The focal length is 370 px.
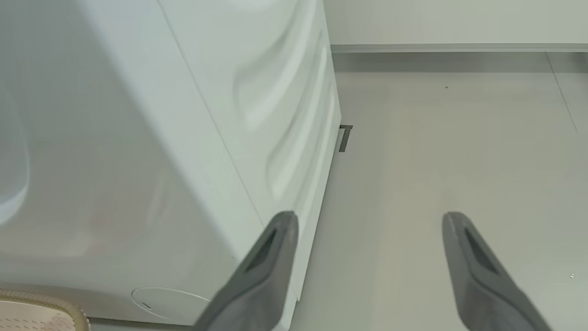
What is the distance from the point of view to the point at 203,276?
368mm

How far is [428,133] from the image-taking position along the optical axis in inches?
28.63

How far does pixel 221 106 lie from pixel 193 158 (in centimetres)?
5.9

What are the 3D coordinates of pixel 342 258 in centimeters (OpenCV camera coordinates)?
(7.1, 14.1, 54.8)

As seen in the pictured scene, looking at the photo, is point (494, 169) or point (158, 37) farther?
point (494, 169)

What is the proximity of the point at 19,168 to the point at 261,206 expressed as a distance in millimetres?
193

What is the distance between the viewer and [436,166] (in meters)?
0.655

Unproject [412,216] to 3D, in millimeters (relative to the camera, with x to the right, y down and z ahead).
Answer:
(192, 80, 584)

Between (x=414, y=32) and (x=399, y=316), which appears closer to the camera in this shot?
(x=399, y=316)

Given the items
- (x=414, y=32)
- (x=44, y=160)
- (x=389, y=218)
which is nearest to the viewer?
(x=44, y=160)

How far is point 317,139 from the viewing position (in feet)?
1.979

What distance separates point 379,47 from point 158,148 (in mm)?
705

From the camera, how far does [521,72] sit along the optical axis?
820mm

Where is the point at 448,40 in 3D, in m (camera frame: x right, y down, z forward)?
(0.331, -0.272, 0.793)

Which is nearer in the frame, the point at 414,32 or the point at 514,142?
the point at 514,142

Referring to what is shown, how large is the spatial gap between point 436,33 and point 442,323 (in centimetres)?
61.3

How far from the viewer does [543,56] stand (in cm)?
84.8

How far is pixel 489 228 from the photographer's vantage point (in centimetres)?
52.7

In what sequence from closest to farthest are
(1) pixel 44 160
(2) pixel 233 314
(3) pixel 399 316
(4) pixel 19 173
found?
(2) pixel 233 314
(1) pixel 44 160
(4) pixel 19 173
(3) pixel 399 316

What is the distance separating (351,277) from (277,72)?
0.295 meters

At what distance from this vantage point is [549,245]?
1.590 feet

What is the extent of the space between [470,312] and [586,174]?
66.5 centimetres

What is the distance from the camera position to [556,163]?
1.959 feet
